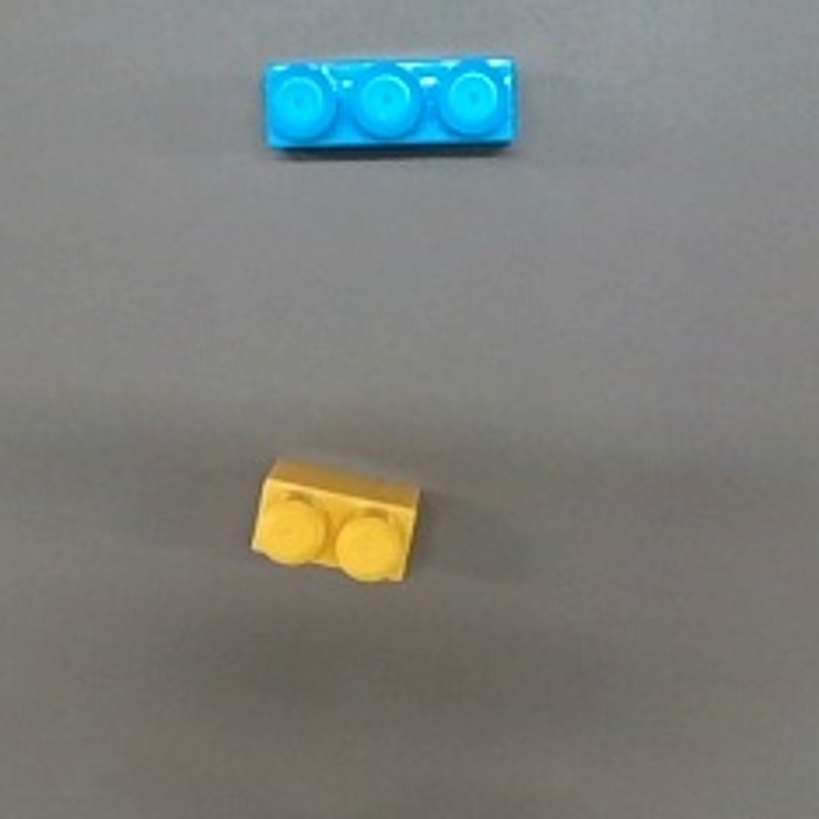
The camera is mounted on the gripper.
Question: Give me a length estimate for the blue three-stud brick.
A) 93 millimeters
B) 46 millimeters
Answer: A)

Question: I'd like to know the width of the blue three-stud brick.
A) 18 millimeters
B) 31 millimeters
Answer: B)

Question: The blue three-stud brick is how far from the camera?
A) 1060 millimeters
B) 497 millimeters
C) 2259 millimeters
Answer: B)

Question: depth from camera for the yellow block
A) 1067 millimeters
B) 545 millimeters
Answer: B)

